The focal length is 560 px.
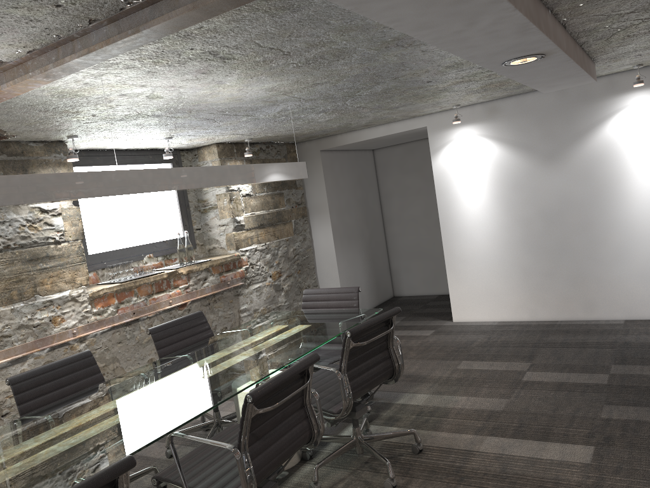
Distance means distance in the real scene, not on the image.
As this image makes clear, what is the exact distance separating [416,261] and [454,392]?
362cm

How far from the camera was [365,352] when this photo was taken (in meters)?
2.94

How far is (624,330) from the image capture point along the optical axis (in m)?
4.74

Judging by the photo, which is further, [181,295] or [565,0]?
[181,295]

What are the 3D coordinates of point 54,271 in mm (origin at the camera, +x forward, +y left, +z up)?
(3845, 1849, -184)

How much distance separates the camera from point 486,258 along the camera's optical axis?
5.59m

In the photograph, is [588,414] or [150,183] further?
[588,414]

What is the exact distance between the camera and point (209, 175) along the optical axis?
301cm

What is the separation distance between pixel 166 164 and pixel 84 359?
2595 mm

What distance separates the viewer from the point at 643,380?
3.65 meters

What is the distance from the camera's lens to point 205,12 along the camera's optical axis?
1632 millimetres

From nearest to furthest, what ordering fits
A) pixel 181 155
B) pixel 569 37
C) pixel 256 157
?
pixel 569 37
pixel 181 155
pixel 256 157

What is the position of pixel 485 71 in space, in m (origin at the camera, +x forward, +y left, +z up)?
(3.77, -1.08, 1.15)

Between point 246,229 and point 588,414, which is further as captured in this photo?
point 246,229

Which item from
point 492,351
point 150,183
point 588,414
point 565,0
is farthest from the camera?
point 492,351

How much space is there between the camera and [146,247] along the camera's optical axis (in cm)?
499

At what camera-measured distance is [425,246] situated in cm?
736

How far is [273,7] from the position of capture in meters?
1.93

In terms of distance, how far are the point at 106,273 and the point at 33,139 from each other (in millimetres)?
1298

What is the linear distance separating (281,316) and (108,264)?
1684 mm

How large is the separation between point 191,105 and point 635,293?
4066 mm

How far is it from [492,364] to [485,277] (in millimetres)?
1401

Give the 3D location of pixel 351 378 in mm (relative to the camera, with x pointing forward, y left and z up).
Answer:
(2833, -136, -676)
